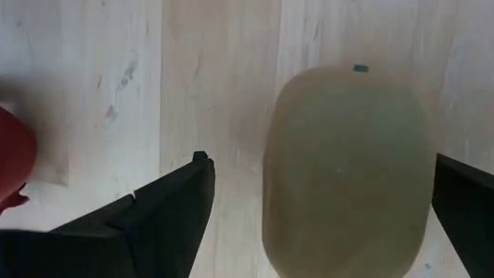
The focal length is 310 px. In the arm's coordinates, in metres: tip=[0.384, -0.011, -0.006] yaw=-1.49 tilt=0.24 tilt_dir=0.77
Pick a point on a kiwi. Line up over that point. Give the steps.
Kiwi: pixel (345, 170)
Spot straight below the gripper: (319, 164)
Error right in the image ≈ 0.009 m
Error up in the image ≈ 0.010 m
Image right, in the arm's axes = (cos(yaw), sin(yaw)) = (cos(-1.49), sin(-1.49)) = (0.081, -0.997)
Image up, in the arm's axes = (-sin(yaw), cos(yaw)) = (0.997, 0.081)
Move = error right × image right + error up × image up = 0.009 × (0.081, -0.997) + 0.010 × (0.997, 0.081) = (0.011, -0.008) m
Goal = tip + move = (0.384, -0.011) + (0.011, -0.008) = (0.395, -0.019) m
Distance to move = √(0.011² + (-0.008)²) = 0.014 m
Lined up before moving (within 0.02 m)? 0.014 < 0.02, so yes
